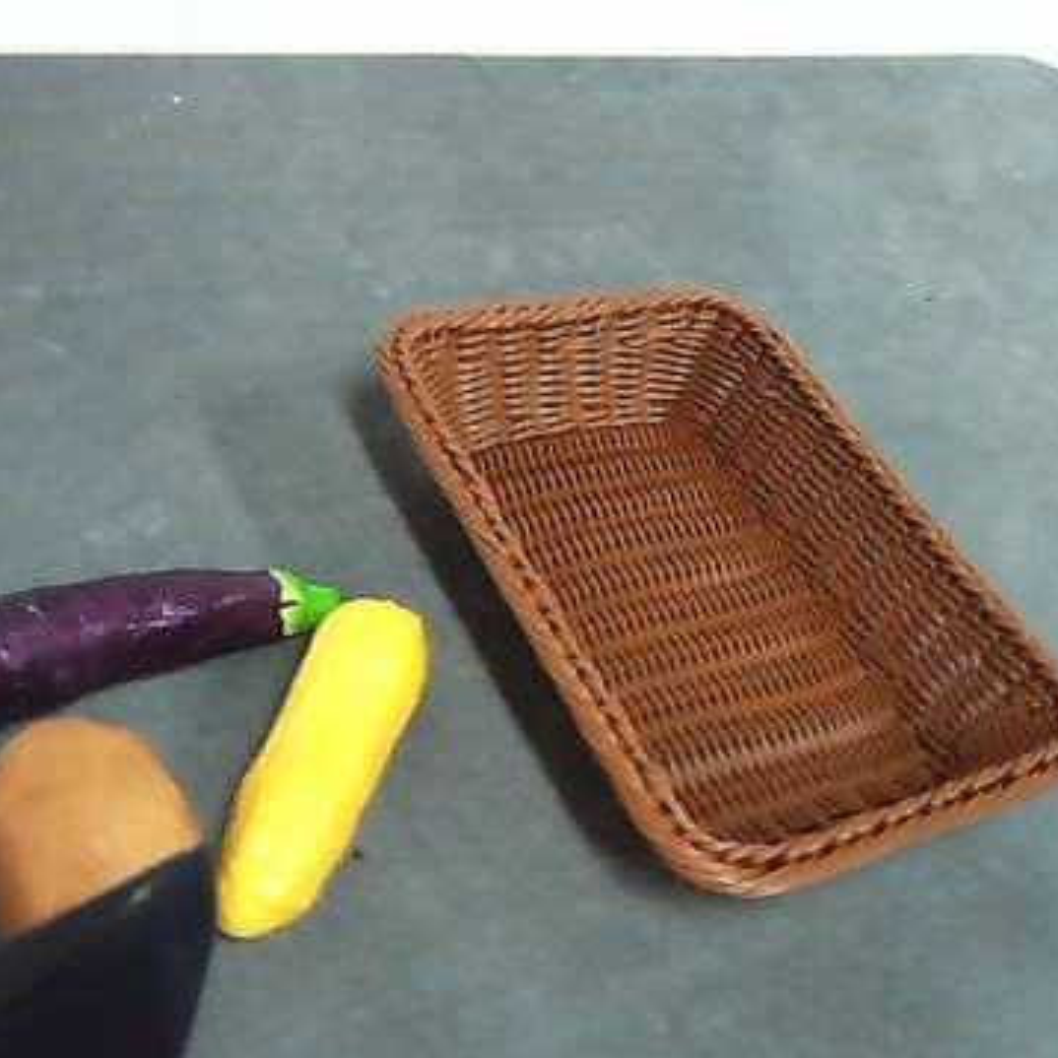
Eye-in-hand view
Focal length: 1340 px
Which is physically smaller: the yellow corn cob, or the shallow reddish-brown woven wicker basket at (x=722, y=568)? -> the yellow corn cob
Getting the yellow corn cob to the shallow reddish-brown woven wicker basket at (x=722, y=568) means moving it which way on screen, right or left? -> right
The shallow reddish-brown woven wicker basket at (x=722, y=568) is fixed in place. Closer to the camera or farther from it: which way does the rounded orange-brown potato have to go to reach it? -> farther
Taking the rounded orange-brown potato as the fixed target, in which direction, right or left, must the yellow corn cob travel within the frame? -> left
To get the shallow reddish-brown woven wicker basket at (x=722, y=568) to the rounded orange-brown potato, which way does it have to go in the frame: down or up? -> down
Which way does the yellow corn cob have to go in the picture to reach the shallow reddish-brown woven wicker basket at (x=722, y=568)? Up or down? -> up
